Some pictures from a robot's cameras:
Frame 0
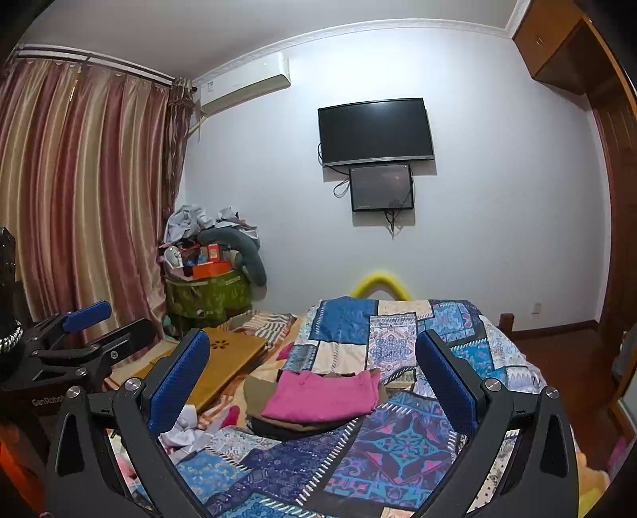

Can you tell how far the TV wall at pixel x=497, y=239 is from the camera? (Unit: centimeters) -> 129
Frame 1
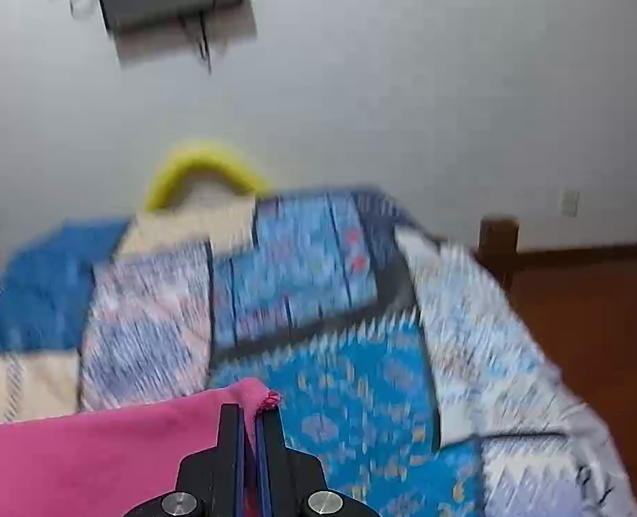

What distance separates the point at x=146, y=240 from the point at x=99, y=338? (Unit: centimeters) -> 18
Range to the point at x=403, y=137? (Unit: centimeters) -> 131
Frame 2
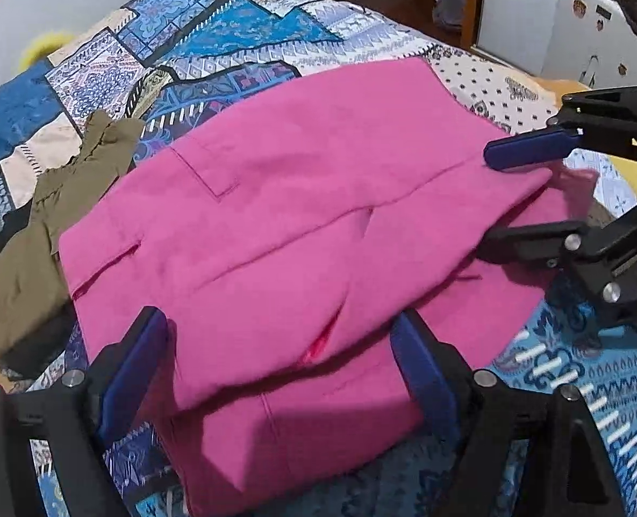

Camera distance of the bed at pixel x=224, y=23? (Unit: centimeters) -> 46
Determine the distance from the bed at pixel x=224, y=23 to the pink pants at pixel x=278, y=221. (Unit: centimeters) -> 53
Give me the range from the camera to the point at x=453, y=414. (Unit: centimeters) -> 7
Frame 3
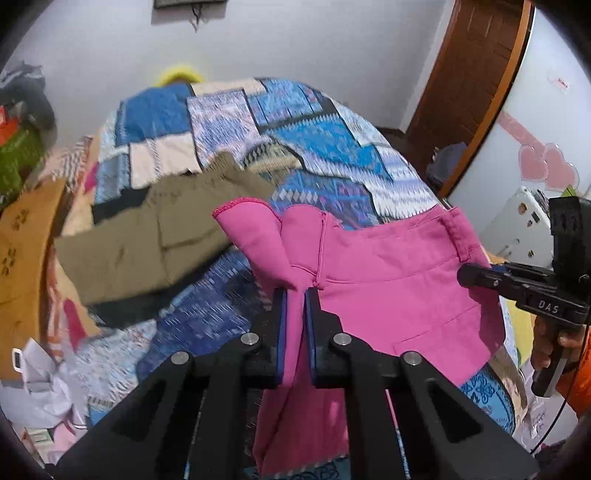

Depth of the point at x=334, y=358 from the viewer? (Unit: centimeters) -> 7
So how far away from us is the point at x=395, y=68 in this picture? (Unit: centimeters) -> 146
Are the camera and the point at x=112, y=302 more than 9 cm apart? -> yes
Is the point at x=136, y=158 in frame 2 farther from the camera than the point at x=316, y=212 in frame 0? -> no
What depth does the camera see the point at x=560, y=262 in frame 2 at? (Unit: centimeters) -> 11
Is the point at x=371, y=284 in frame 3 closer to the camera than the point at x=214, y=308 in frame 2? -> no
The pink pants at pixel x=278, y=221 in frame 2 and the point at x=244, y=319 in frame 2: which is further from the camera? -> pink pants at pixel x=278, y=221 in frame 2
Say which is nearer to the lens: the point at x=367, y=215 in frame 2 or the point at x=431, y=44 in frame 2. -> point at x=367, y=215 in frame 2
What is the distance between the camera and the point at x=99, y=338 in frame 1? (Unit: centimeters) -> 51
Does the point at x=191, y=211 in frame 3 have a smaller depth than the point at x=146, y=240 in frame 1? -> yes
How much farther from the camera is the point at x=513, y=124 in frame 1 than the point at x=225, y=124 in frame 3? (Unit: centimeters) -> 78
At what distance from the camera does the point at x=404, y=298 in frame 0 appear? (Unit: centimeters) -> 156
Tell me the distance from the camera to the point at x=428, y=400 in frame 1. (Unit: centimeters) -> 35
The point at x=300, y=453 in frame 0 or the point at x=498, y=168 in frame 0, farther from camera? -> point at x=498, y=168 in frame 0
